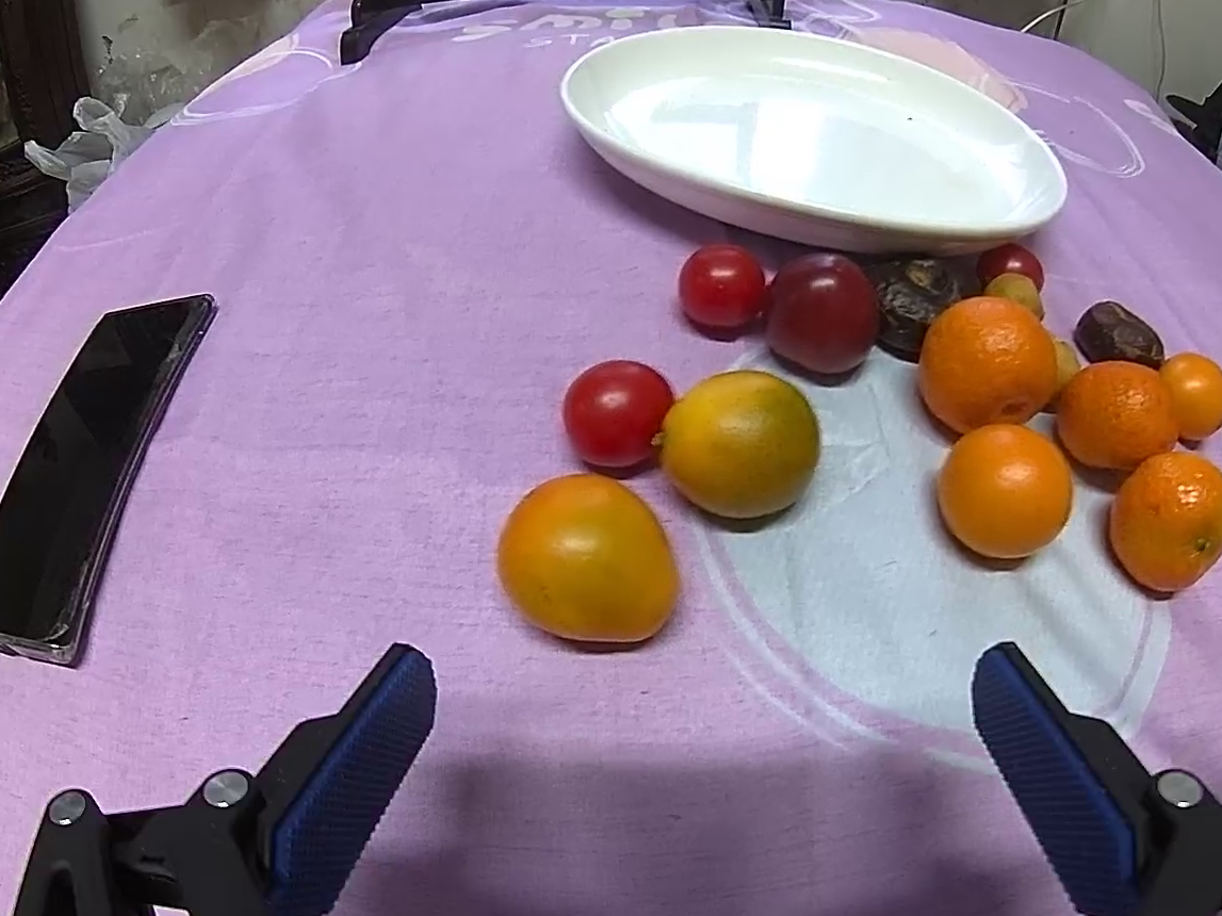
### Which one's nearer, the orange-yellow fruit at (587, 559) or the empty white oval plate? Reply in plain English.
Looking at the orange-yellow fruit at (587, 559) and the empty white oval plate, the camera sits closer to the orange-yellow fruit.

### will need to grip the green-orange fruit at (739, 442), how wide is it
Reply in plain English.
For the green-orange fruit at (739, 442), the width is 4 centimeters.

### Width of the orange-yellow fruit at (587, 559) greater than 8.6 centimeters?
No.

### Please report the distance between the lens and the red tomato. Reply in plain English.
Relative to the camera, the red tomato sits at a depth of 17 centimeters.

